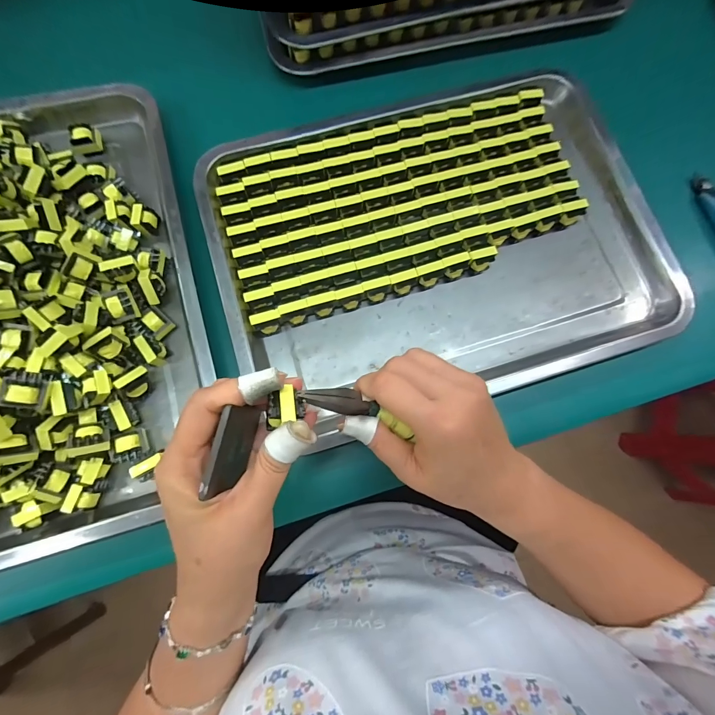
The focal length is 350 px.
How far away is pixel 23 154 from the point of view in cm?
29.4

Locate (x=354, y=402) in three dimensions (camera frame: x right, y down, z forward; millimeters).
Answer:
(-2, 27, 206)

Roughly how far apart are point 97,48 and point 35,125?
21.5cm

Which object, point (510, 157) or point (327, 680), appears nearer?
point (327, 680)

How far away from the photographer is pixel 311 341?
307 millimetres

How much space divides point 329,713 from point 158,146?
439 millimetres

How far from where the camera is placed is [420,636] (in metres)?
0.220

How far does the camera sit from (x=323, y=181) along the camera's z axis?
31.2 cm

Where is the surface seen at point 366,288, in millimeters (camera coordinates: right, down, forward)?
(8, -58, 294)

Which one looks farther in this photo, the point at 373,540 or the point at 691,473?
the point at 691,473

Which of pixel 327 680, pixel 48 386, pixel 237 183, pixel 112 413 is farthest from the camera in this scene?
pixel 237 183

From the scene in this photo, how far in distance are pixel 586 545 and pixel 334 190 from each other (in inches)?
13.88

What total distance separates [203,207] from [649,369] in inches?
16.61

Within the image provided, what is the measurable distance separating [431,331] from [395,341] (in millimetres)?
35

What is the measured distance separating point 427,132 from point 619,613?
42.4 centimetres

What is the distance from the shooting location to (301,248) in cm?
30.4

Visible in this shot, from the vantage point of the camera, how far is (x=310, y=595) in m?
0.318

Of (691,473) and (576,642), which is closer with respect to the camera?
(576,642)

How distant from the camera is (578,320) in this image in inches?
12.35

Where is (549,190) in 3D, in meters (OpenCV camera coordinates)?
(0.175, -0.152, 0.317)

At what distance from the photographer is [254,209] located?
308 mm

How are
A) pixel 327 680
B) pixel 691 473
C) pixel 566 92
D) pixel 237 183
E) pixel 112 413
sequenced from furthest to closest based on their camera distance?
pixel 691 473 > pixel 566 92 > pixel 237 183 > pixel 112 413 > pixel 327 680

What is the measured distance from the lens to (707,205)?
342 mm
